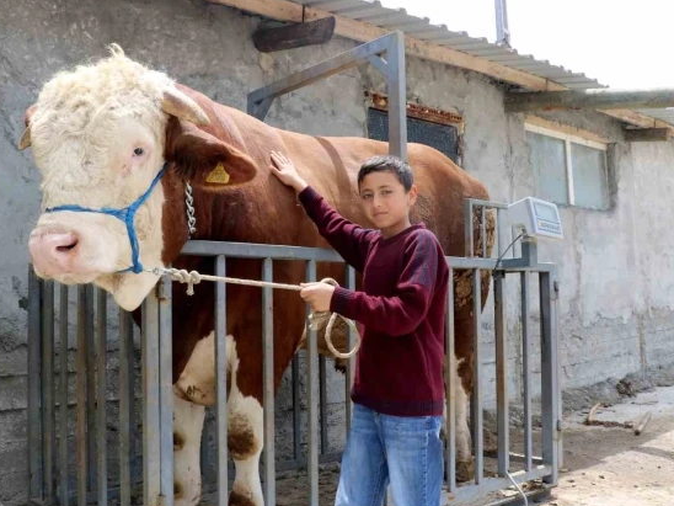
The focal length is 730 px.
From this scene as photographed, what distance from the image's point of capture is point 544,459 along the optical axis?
159 inches

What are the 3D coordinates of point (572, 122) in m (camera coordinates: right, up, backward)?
(2.54, 1.41, -8.03)

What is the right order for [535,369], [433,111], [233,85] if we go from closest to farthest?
[233,85], [433,111], [535,369]

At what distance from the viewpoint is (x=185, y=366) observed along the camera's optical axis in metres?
2.90

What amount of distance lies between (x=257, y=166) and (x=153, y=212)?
1.77 feet

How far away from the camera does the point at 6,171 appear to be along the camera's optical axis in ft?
12.1

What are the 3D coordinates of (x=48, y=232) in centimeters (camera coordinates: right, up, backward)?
(-87, 6, -216)

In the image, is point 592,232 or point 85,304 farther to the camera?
point 592,232

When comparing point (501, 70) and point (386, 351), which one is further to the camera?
point (501, 70)

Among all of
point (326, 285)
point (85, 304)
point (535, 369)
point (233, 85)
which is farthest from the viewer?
point (535, 369)

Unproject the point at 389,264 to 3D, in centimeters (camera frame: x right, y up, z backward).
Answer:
(17, -4, -246)

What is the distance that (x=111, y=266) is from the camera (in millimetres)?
2312

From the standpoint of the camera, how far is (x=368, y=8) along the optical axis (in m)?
4.76

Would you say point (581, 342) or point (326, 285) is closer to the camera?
point (326, 285)

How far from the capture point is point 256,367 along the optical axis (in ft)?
9.72

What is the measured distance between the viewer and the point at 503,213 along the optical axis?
21.8ft

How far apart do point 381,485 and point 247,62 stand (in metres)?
3.19

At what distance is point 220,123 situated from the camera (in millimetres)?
2977

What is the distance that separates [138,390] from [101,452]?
1.29 meters

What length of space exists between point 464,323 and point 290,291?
181 centimetres

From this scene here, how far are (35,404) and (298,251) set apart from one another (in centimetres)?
151

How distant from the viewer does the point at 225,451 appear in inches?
101

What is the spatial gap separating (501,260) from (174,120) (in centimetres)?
188
